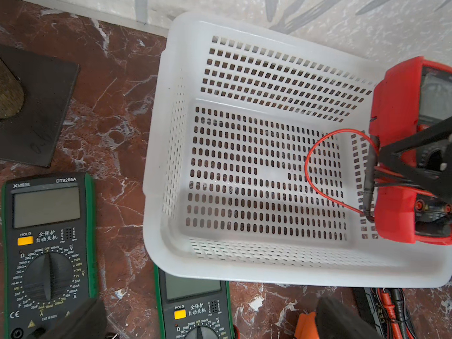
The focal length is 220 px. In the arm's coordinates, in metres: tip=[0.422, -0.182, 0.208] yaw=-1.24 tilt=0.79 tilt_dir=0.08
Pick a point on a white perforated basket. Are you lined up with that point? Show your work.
White perforated basket: pixel (272, 270)
Spot straight below the gripper: (173, 275)
Offset right in the image: about 0.081 m
Offset up in the image: about 0.007 m
Image right, in the arm's axes = (cos(yaw), sin(yaw)) = (cos(-1.24), sin(-1.24)) = (0.325, -0.946)
Image up, in the arm's axes = (-sin(yaw), cos(yaw)) = (0.946, 0.325)
Move = offset right * image right + offset up * image up = 0.081 * (0.325, -0.946) + 0.007 * (0.946, 0.325) = (0.033, -0.074) m
Goal = tip + move = (0.422, -0.182) + (0.033, -0.074) = (0.455, -0.256) m
Length of the move = sqrt(0.033^2 + (-0.074)^2) = 0.081 m
Lined up (within 0.02 m)? 0.081 >= 0.02, so no
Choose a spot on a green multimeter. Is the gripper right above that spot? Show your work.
Green multimeter: pixel (197, 329)
Spot straight below the gripper: (173, 275)
Offset right in the image: about 0.028 m
Offset up in the image: about -0.052 m
Image right, in the arm's axes = (cos(yaw), sin(yaw)) = (cos(-1.24), sin(-1.24)) = (0.325, -0.946)
Image up, in the arm's axes = (-sin(yaw), cos(yaw)) = (0.946, 0.325)
Move = offset right * image right + offset up * image up = 0.028 * (0.325, -0.946) + (-0.052) * (0.946, 0.325) = (-0.040, -0.043) m
Goal = tip + move = (0.422, -0.182) + (-0.040, -0.043) = (0.382, -0.225) m
Length of the move = sqrt((-0.040)^2 + (-0.043)^2) = 0.059 m
Lined up (within 0.02 m)? 0.059 >= 0.02, so no
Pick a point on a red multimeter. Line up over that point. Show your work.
Red multimeter: pixel (397, 124)
Spot straight below the gripper: (173, 275)
Offset right in the image: about 0.213 m
Offset up in the image: about 0.141 m
Image right, in the arm's axes = (cos(yaw), sin(yaw)) = (cos(-1.24), sin(-1.24)) = (0.325, -0.946)
Image up, in the arm's axes = (-sin(yaw), cos(yaw)) = (0.946, 0.325)
Move = offset right * image right + offset up * image up = 0.213 * (0.325, -0.946) + 0.141 * (0.946, 0.325) = (0.203, -0.156) m
Goal = tip + move = (0.422, -0.182) + (0.203, -0.156) = (0.625, -0.338) m
Length of the move = sqrt(0.203^2 + (-0.156)^2) = 0.256 m
Lined up before the move (within 0.02 m)? 0.256 >= 0.02, so no
